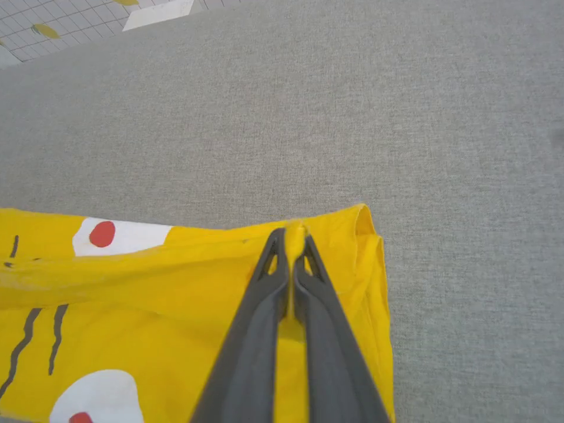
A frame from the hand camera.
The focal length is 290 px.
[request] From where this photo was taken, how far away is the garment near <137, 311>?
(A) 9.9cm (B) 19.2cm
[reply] (B) 19.2cm
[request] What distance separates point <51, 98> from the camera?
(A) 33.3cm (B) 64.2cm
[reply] (A) 33.3cm
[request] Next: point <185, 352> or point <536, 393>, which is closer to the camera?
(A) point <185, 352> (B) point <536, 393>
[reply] (B) point <536, 393>
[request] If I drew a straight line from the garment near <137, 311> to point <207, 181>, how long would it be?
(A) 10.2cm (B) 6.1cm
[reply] (A) 10.2cm
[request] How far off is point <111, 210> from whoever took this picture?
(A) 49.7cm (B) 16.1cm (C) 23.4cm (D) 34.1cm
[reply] (C) 23.4cm
